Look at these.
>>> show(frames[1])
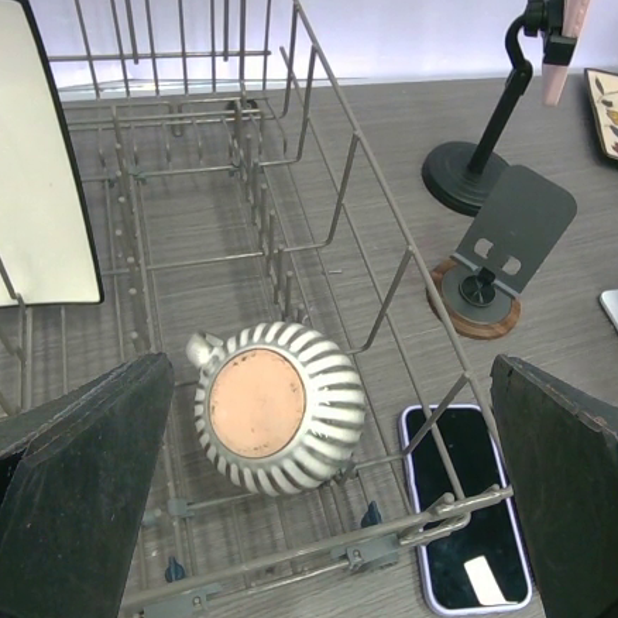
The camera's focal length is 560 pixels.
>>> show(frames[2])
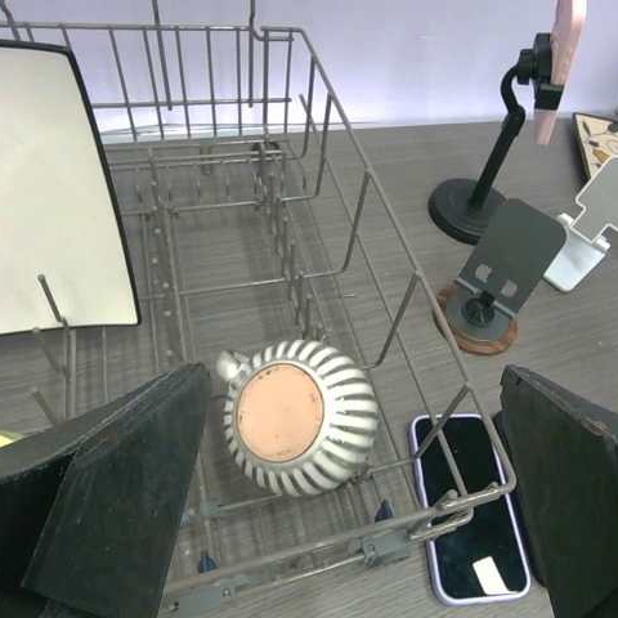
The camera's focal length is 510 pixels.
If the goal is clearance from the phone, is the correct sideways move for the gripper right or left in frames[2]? Left.
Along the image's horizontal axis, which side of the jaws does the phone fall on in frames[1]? Right.
